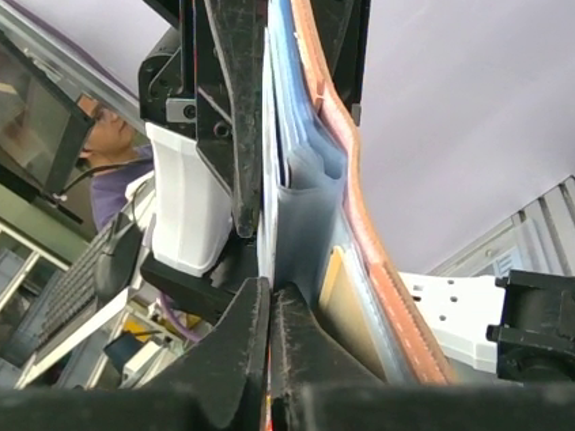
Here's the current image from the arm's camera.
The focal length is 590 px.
camera range to the surface at (571, 11): 23.9 inches
closer to viewer the surface at (446, 146) vs the surface at (173, 233): the surface at (173, 233)
the surface at (313, 210) distance from lens: 4.9 inches
which farther the surface at (227, 363) or the surface at (83, 350): the surface at (83, 350)
